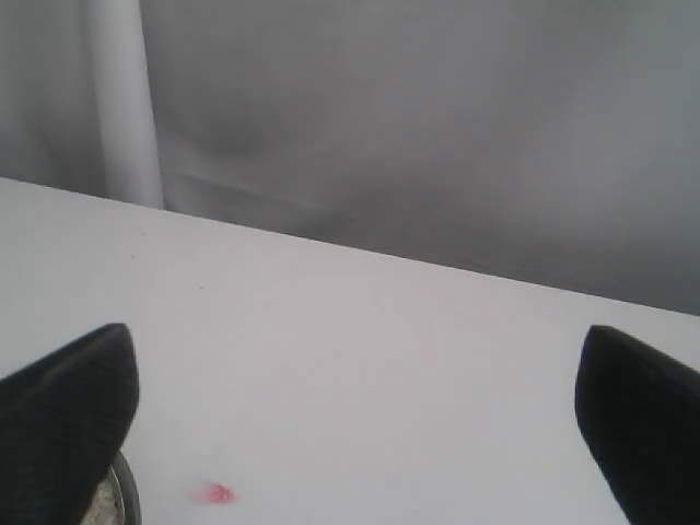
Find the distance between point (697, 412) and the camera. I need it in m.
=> I'd estimate 0.08 m.
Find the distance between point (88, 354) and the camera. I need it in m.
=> I'd estimate 0.09 m.
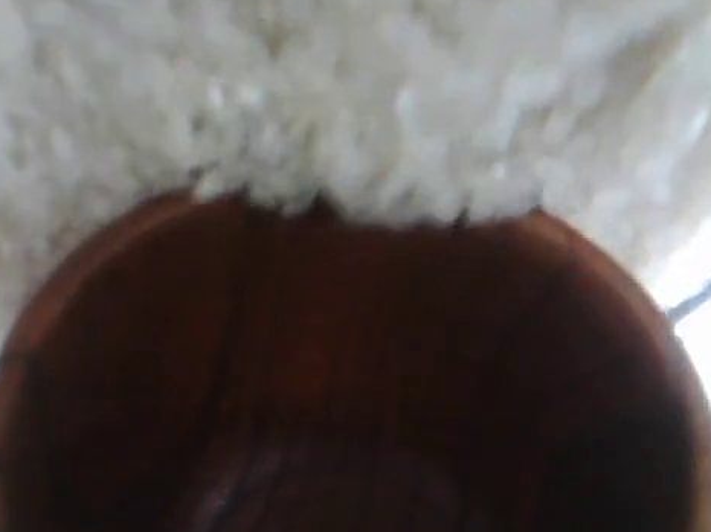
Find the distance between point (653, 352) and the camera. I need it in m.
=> I'd estimate 0.09 m.
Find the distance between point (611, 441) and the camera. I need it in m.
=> I'd estimate 0.09 m.
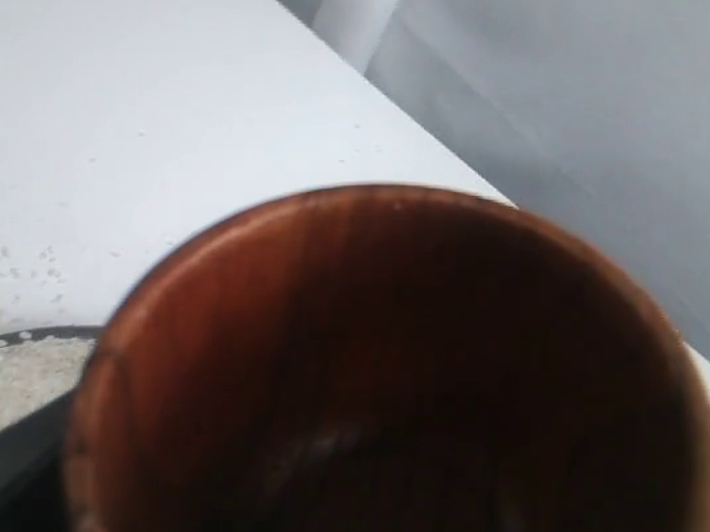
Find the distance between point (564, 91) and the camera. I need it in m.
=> I'd estimate 0.63 m.
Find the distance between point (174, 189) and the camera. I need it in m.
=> I'd estimate 0.45 m.
